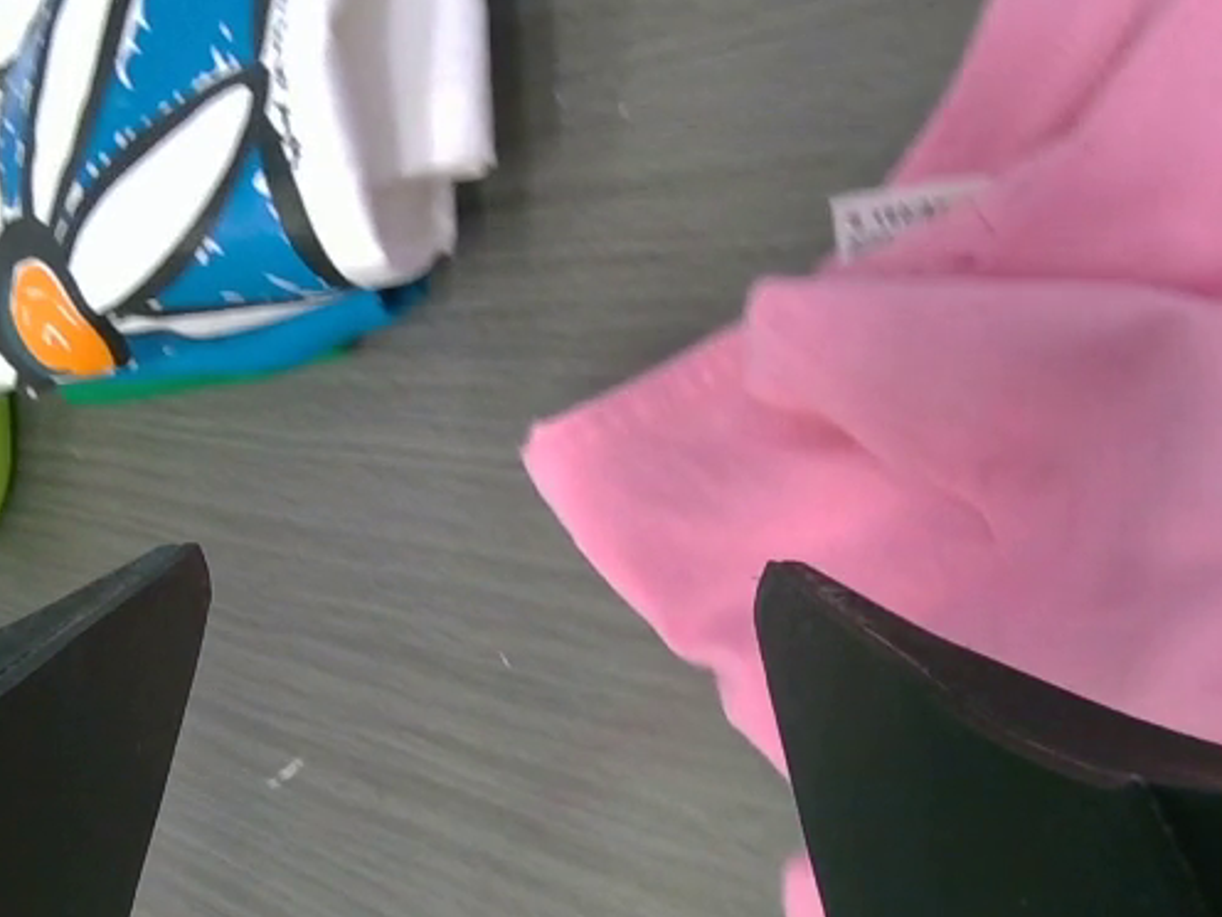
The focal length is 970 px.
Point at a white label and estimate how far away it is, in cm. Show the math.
Pixel: (875, 215)
Edges: (837, 230), (968, 197)
Size in the image = sqrt((968 - 837)**2 + (230 - 197)**2) = 135 px
Physical size ~ 2.5 cm
Depth = focal length * physical size / size in the image = 970 * 2.5 / 135 = 18.0 cm
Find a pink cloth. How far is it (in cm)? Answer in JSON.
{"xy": [1008, 420], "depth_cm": 17.3}
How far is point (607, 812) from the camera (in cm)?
25.9
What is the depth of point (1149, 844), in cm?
6.1
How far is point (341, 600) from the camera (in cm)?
31.9
